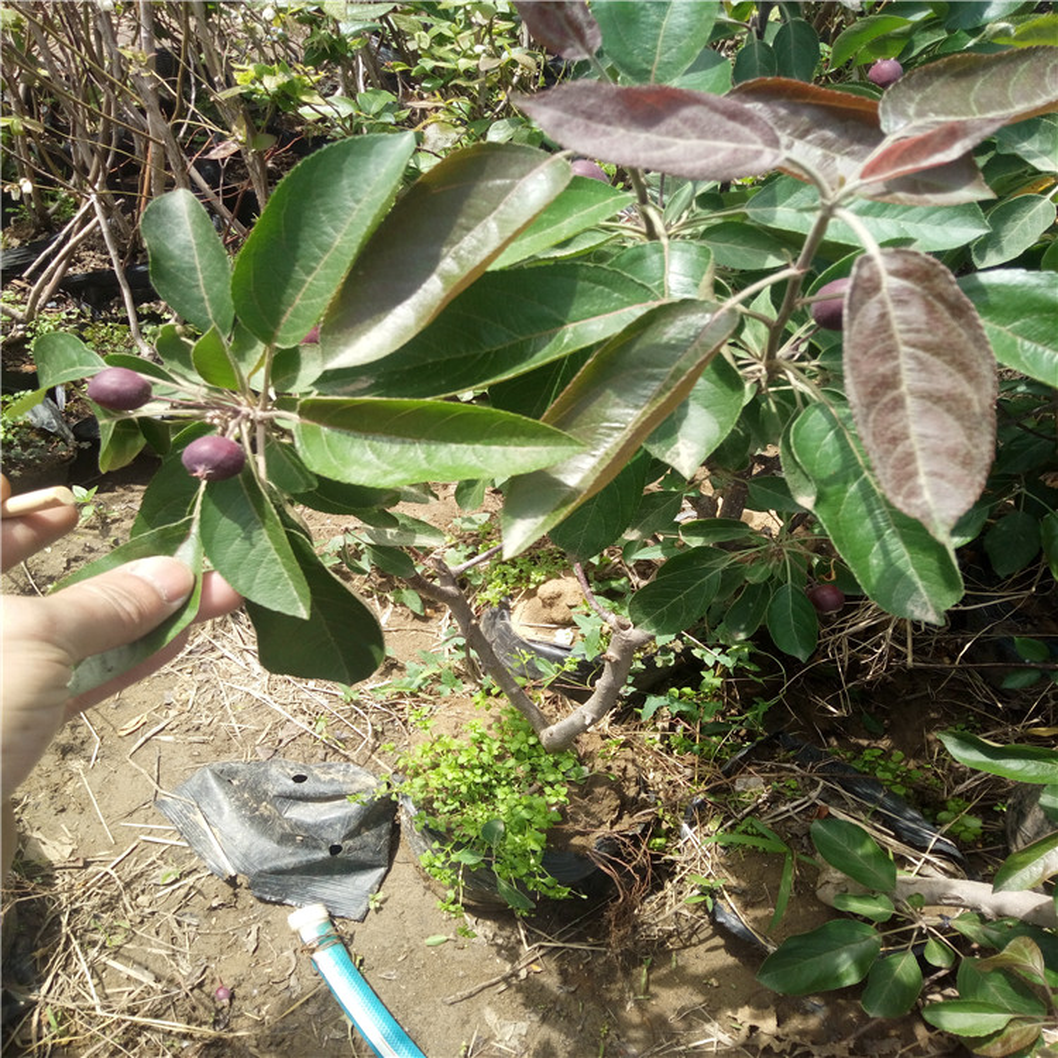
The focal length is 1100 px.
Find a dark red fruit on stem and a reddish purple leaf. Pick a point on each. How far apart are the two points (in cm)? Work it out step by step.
Dark red fruit on stem: pixel (119, 390), depth ≈ 36.0 cm
Reddish purple leaf: pixel (920, 385), depth ≈ 29.4 cm
Offset in the image plane ≈ 23.8 cm
Depth offset = 36.0 - 29.4 = 6.6 cm
Total distance = √(offset in the image plane² + depth offset²) = √(23.8² + 6.6²) = 24.7 cm
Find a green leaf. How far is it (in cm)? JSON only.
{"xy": [508, 333], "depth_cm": 33.7}
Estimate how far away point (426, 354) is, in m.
0.339
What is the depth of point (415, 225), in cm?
32.1
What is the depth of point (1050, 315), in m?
0.334
